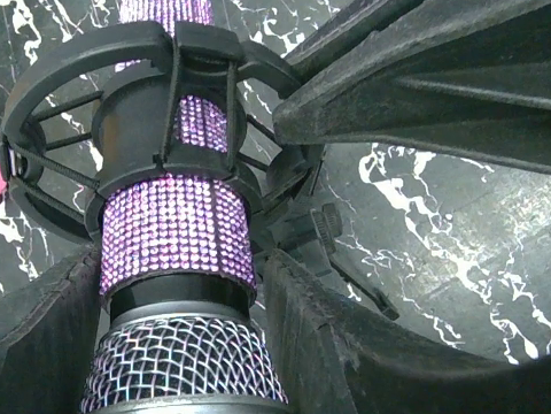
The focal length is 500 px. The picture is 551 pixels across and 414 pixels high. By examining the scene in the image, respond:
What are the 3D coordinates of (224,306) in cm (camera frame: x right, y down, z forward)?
(-1.2, 2.2, 11.3)

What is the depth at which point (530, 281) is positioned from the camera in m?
0.387

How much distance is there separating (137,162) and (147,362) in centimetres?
5.1

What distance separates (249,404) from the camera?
9.4cm

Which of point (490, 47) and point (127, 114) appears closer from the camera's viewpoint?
point (490, 47)

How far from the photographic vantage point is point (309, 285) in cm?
11.0

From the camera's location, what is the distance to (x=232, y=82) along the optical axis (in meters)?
0.125

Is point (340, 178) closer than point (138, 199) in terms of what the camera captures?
No

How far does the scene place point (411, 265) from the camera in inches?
15.68

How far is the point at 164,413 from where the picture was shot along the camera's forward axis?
0.088 metres

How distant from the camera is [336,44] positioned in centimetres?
13.1

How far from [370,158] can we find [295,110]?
26.8 cm

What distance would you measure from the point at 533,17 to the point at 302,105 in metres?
0.052

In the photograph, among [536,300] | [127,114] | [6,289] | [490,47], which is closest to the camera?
[490,47]

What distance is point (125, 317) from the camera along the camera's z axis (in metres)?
0.107

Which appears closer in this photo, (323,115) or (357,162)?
(323,115)

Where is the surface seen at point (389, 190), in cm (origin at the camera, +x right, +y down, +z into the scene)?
(8.4, -1.3, 39.5)

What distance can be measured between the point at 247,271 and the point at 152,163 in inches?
1.41

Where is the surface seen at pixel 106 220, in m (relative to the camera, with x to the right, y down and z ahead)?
(-0.045, 0.004, 0.128)

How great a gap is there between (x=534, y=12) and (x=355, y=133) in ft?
0.165

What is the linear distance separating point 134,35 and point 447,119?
83 millimetres

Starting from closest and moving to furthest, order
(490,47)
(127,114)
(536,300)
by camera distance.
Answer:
(490,47) < (127,114) < (536,300)

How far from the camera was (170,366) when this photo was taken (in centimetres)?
9.6
